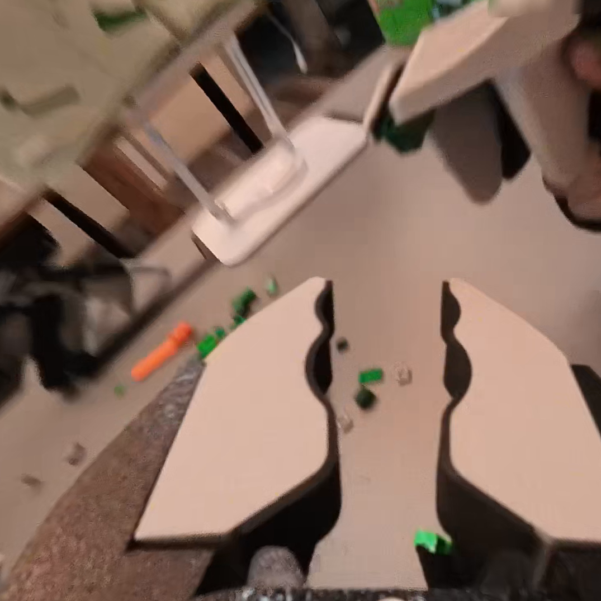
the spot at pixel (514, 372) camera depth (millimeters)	84
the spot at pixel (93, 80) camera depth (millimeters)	407
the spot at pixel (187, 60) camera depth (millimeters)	458
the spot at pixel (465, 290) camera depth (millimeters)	113
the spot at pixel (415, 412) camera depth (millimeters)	248
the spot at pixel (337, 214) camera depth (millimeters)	444
